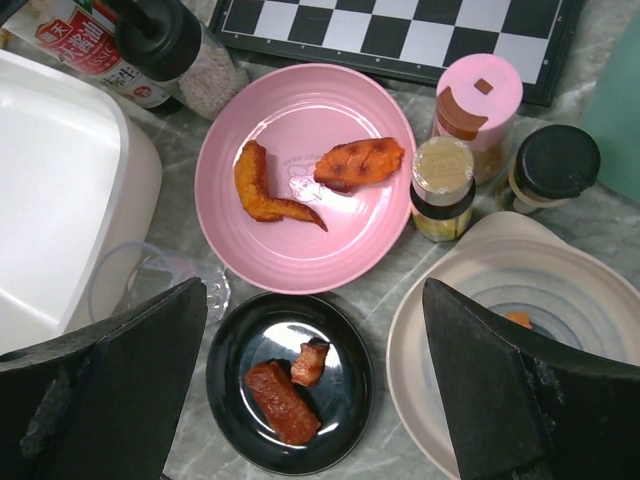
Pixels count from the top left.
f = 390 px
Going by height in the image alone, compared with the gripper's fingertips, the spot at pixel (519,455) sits lower.
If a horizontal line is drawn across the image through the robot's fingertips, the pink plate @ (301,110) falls above it.
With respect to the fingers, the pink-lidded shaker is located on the right.
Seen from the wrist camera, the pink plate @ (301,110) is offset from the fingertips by 2.1 cm left.
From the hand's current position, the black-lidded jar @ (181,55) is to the left.
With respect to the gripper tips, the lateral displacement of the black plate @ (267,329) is 4.8 cm left.
